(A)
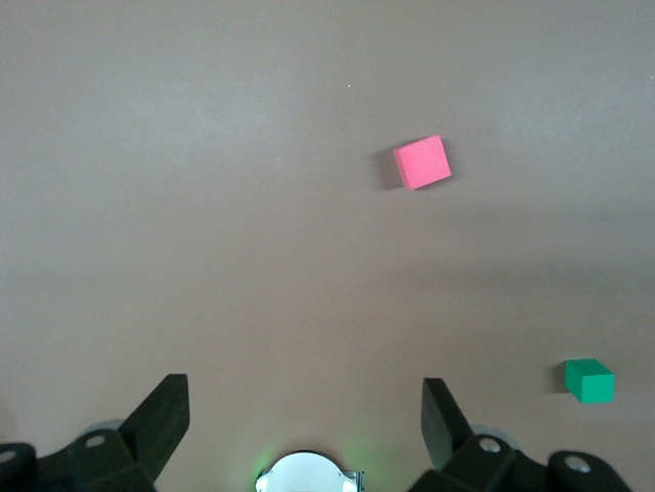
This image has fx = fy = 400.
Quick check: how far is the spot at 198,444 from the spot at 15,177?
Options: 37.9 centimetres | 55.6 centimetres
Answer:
55.6 centimetres
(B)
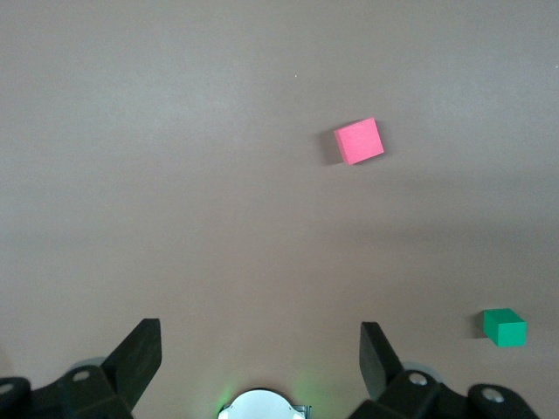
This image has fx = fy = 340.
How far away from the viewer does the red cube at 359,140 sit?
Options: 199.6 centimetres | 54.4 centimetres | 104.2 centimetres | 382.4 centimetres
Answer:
54.4 centimetres
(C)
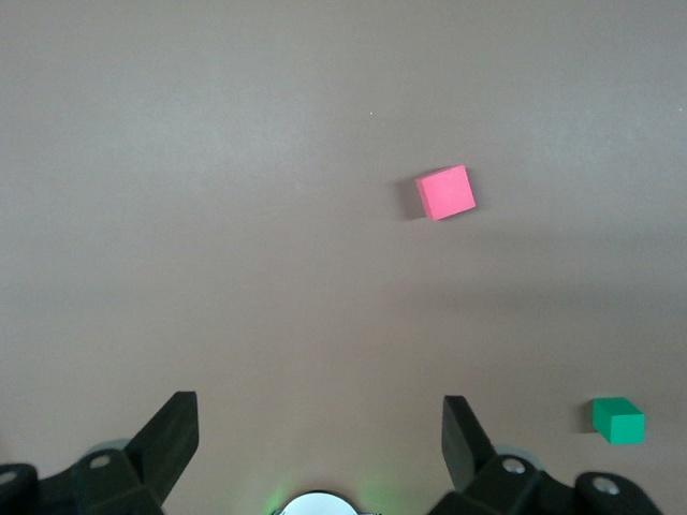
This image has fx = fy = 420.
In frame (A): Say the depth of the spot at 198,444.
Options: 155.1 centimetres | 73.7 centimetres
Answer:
73.7 centimetres
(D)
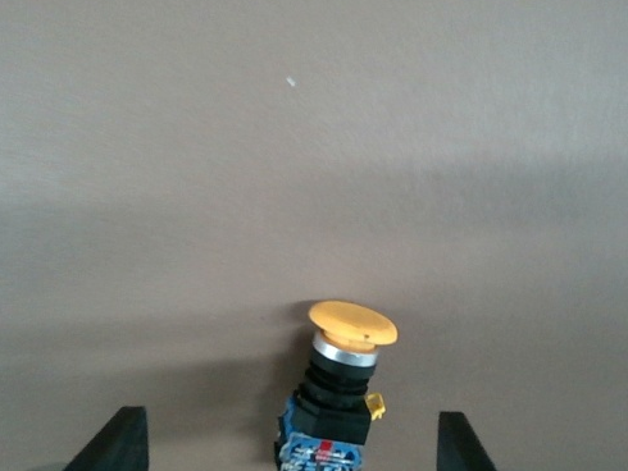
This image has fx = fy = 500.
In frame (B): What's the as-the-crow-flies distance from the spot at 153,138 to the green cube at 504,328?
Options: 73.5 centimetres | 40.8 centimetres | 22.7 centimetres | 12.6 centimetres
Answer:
73.5 centimetres
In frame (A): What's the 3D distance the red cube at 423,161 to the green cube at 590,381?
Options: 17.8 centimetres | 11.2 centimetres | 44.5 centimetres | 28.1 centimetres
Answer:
44.5 centimetres
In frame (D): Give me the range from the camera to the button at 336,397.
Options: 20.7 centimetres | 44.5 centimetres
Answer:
20.7 centimetres
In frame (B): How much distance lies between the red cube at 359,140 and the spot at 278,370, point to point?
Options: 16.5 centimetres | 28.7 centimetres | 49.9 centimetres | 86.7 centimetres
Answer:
49.9 centimetres
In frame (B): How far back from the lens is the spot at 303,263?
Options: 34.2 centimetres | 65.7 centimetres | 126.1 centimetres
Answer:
65.7 centimetres
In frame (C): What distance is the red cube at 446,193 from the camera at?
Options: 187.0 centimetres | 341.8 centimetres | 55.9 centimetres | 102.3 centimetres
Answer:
55.9 centimetres
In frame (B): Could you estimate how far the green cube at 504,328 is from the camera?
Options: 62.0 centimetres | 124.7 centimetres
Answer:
62.0 centimetres
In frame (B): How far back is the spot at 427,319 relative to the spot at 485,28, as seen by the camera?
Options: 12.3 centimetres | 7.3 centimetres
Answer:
12.3 centimetres
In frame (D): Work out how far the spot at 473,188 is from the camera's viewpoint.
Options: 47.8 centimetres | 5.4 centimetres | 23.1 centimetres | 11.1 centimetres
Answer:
23.1 centimetres
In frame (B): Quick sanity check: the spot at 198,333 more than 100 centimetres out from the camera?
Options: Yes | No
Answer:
No
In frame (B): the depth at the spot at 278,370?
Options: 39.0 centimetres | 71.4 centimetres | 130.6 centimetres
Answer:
71.4 centimetres
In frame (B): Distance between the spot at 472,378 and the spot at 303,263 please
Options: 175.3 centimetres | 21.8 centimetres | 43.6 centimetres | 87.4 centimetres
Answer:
43.6 centimetres
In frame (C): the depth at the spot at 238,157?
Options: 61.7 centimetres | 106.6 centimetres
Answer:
61.7 centimetres
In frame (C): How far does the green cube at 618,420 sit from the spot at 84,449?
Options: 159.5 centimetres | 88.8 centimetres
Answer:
88.8 centimetres
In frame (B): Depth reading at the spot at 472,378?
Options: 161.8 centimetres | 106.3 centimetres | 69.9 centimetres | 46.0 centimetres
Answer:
69.9 centimetres
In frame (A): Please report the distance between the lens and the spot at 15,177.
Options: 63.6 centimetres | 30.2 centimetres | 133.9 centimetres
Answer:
63.6 centimetres
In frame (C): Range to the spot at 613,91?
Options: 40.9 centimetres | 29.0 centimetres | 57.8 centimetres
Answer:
57.8 centimetres
